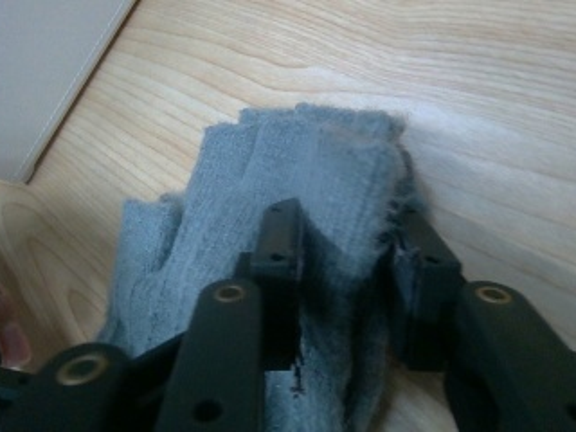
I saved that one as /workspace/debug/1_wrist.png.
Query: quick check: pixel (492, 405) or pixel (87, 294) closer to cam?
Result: pixel (492, 405)
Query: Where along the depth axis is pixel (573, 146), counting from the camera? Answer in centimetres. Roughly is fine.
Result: 10
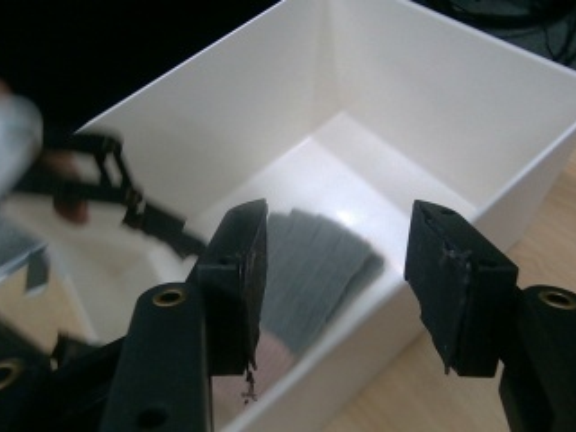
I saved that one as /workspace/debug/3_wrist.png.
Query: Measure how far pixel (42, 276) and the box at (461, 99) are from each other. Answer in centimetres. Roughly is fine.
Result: 39
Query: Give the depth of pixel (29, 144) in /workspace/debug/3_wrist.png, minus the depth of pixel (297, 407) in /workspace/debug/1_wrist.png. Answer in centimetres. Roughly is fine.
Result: 5
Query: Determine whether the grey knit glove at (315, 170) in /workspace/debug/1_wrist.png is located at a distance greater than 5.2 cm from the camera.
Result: yes
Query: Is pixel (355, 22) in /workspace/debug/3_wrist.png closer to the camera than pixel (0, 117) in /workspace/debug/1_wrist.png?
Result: no
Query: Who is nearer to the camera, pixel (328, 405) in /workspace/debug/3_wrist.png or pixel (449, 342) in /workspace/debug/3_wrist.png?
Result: pixel (449, 342) in /workspace/debug/3_wrist.png
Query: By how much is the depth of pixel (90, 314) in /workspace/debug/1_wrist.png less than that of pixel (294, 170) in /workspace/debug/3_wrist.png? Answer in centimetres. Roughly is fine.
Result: 21
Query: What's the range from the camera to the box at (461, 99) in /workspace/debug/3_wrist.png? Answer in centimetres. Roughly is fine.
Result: 26
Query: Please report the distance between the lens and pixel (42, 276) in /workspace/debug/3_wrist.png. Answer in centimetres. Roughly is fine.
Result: 37
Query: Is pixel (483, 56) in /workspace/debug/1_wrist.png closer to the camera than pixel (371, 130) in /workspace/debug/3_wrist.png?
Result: yes
